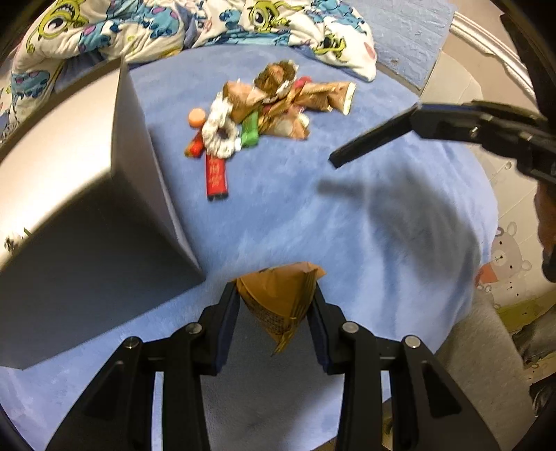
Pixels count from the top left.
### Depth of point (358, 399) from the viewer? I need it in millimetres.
43 mm

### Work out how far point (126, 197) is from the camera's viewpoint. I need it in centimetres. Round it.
5 cm

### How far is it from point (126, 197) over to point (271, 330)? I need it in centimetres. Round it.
9 cm

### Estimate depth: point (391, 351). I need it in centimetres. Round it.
6 cm

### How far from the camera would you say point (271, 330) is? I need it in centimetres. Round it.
10 cm

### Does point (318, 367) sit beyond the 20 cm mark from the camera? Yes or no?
no

